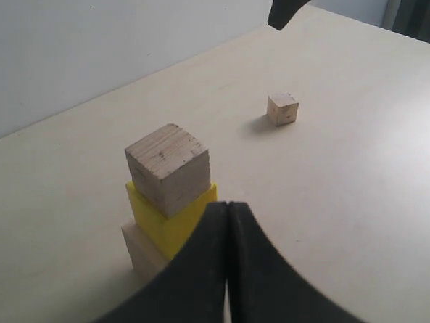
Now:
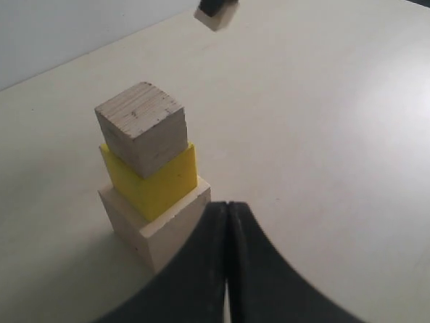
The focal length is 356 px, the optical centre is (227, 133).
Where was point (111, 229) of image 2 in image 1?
[131, 265]
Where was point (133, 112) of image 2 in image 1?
[160, 154]
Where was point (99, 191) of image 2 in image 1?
[122, 226]
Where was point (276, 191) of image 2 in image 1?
[295, 232]
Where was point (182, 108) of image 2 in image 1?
[207, 150]
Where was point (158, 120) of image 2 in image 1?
[184, 161]
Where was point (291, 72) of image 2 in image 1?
[309, 111]
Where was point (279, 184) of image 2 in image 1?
[298, 224]
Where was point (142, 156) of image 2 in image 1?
[168, 196]
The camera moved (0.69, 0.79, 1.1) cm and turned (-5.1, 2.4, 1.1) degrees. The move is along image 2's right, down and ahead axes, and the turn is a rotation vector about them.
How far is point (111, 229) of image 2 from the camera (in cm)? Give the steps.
In image 1: (131, 265)
Lens distortion: small
Without the rotation = (131, 265) rotated by (5.1, -2.4, -1.1) degrees = (120, 233)
Shift in x = 120 - 111 = 9 px, too small to triangulate
Depth ≈ 41.9 cm
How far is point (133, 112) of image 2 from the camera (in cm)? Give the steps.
In image 1: (160, 154)
Lens distortion: small
Without the rotation = (160, 154) rotated by (5.1, -2.4, -1.1) degrees = (145, 124)
Shift in x = 145 - 133 = 12 px
Pixels from centre = 145 - 227 = -82 px
Depth = (focal length × move right - pixels from centre × move ahead) / shift = (356 × 0.69 - (-82) × 1.1) / 12 = (245.64 - (-90.2)) / 12 = 335.84 / 12 = 28.0 cm
